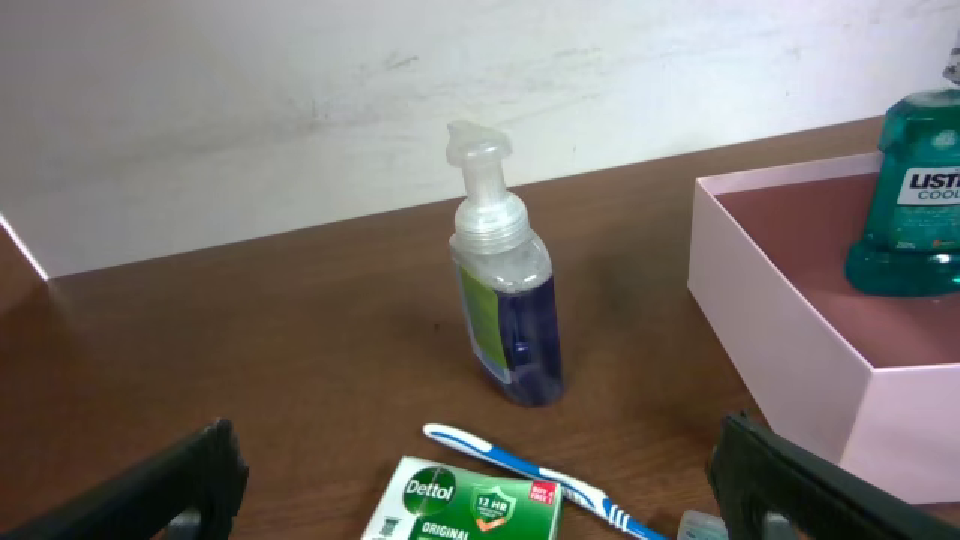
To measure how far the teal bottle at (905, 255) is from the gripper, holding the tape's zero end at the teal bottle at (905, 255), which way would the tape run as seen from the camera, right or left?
Left.
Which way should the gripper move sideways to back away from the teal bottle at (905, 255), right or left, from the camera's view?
Left.
